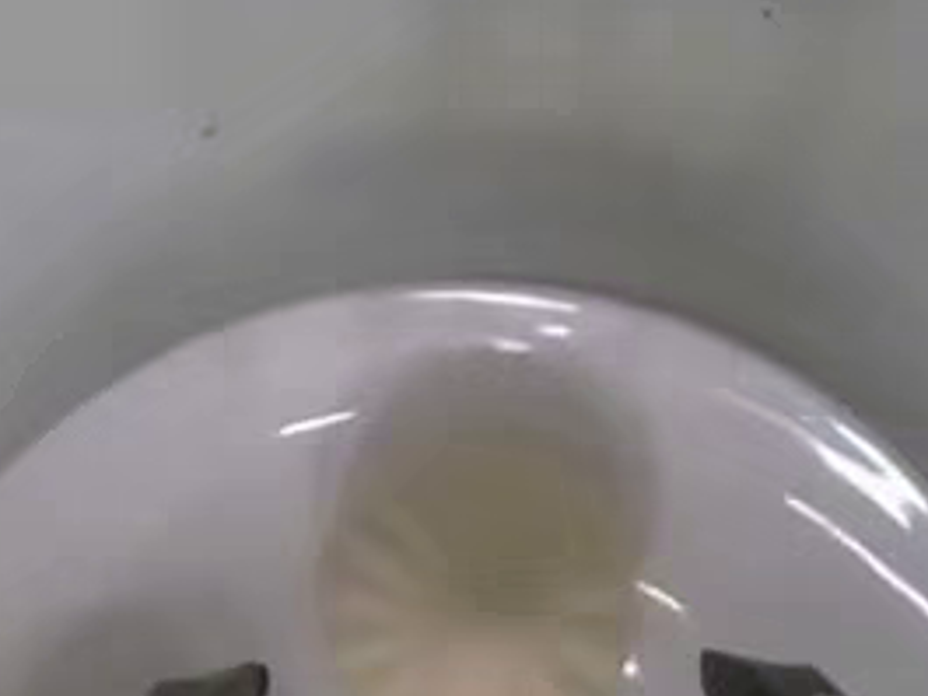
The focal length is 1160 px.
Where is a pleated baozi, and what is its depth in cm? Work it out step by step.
Location: (485, 585)
Opposite edges: (323, 551), (638, 576)
Span in the image = sqrt((638 - 323)^2 + (576 - 551)^2) = 316 px
True span ≈ 7.5 cm
Distance from the camera = focal length * true span / span in the image = 1160 * 7.5 / 316 = 27.5 cm
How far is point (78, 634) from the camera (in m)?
0.28
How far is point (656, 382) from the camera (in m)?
0.28
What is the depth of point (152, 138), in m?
0.30
